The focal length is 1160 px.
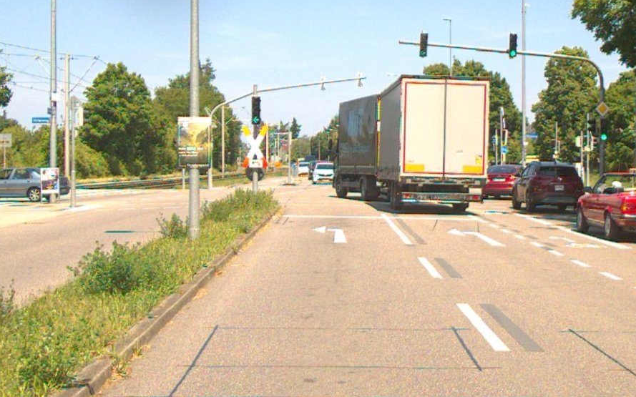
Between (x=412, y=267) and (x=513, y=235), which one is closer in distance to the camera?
(x=412, y=267)

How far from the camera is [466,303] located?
12.7 metres

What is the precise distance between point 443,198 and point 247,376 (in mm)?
24738

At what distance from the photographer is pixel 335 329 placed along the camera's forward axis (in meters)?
10.7

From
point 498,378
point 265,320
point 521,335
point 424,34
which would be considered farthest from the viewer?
point 424,34

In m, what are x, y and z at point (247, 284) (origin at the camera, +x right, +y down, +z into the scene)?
(-0.88, 1.01, 14.42)

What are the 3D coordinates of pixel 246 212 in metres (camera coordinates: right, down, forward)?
(-1.61, 0.30, 26.21)

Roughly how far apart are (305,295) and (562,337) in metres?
3.79

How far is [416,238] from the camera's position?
22790 millimetres

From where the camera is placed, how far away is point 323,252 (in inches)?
752

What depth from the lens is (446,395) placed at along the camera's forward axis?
778cm

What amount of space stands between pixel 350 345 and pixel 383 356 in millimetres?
544

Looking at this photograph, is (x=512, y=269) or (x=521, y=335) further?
(x=512, y=269)

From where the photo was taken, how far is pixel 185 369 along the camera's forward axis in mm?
8537

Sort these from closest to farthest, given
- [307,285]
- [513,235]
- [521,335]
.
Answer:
[521,335]
[307,285]
[513,235]

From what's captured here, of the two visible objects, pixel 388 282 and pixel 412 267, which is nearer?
pixel 388 282

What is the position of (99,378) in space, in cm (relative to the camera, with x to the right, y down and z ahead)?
(-146, 115, 786)

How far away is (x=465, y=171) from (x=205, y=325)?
22.3 meters

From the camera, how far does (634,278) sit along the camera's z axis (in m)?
15.7

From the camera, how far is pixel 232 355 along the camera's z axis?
30.5 feet

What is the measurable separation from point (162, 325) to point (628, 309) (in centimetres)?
503

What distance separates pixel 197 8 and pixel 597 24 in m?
20.3

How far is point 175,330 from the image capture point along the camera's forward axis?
10.6m
